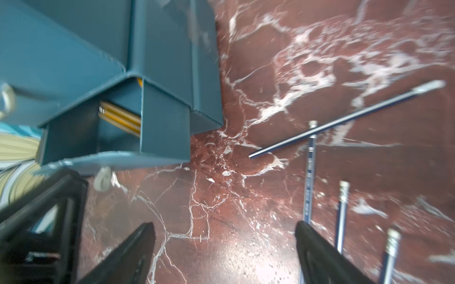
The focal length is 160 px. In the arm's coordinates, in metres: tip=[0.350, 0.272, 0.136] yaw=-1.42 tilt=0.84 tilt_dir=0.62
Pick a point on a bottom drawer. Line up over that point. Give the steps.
Bottom drawer: pixel (84, 144)
Where the gripper would land: (267, 207)
Offset right in the image ≈ -0.234 m
Offset up in the image ≈ 0.076 m
Image right, in the arm's axes = (cos(yaw), sin(yaw)) = (cos(-1.42), sin(-1.42)) = (0.150, -0.989)
Image up, in the arm's axes = (-sin(yaw), cos(yaw)) = (0.989, 0.150)
Move = offset right × image right + offset up × image up = -0.234 × (0.150, -0.989) + 0.076 × (0.989, 0.150) = (0.040, 0.243) m
Goal = tip + move = (0.350, 0.272) + (0.040, 0.243) = (0.390, 0.515) m
Length of the move = √(0.040² + 0.243²) = 0.246 m
Lined up to begin with (within 0.02 m)? 0.246 ≥ 0.02, so no
